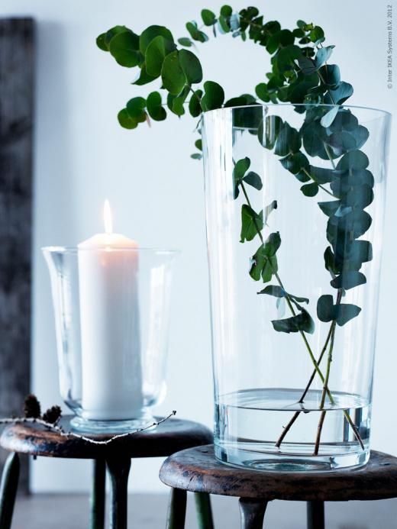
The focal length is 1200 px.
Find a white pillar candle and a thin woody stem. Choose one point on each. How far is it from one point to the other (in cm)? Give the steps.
White pillar candle: at (110, 326), depth ≈ 169.2 cm
Thin woody stem: at (301, 332), depth ≈ 136.7 cm
Gap across the image ≈ 24.3 cm
Depth gap = 169.2 − 136.7 = 32.5 cm
Total distance = √(gap across the image² + depth gap²) = √(24.3² + 32.5²) = 40.6 cm
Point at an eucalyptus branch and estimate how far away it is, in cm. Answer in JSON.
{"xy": [314, 137], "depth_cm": 136.8}
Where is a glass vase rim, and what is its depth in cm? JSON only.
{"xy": [301, 104], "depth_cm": 135.6}
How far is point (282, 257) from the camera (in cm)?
136.5
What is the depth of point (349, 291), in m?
1.380
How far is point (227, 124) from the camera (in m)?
1.391
